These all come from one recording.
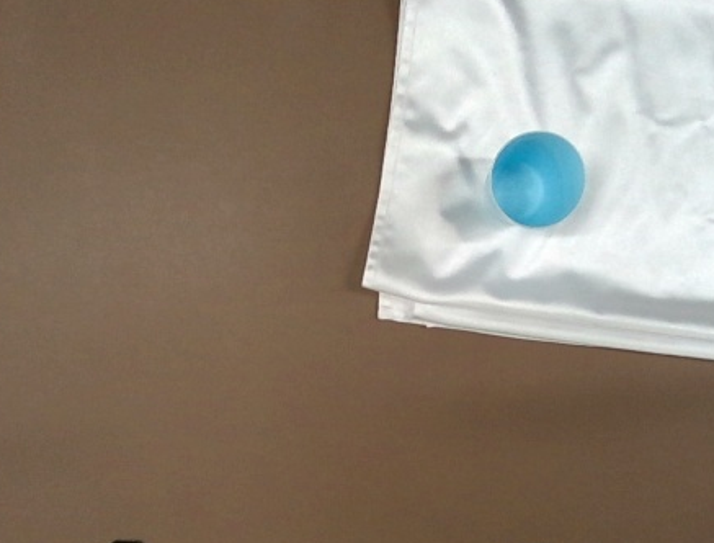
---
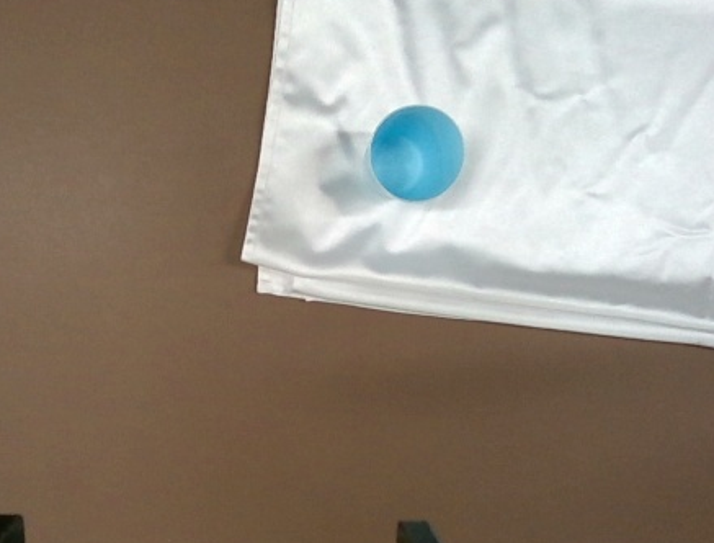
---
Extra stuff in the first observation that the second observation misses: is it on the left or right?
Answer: left
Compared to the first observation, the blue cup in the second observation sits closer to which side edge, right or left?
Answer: left
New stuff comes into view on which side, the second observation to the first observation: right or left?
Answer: left
